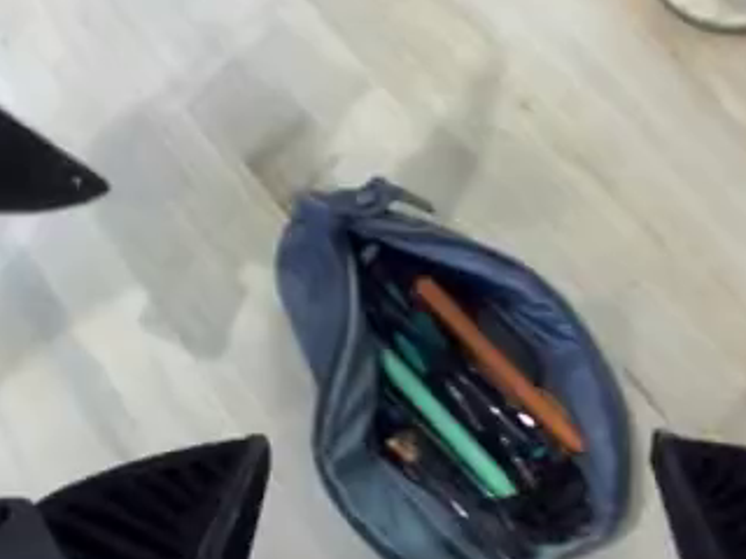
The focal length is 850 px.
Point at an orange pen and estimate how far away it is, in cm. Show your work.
Location: (497, 366)
Opposite edges: (416, 284), (582, 450)
Size in the image = √((582 − 416)² + (450 − 284)²) = 235 px
Physical size ≈ 11.4 cm
Depth = focal length × physical size ÷ size in the image = 850 × 11.4 ÷ 235 = 41.2 cm
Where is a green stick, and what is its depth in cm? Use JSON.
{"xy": [446, 427], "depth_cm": 40.8}
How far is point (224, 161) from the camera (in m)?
0.51
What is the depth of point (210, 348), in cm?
48.0
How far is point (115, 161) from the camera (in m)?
0.52
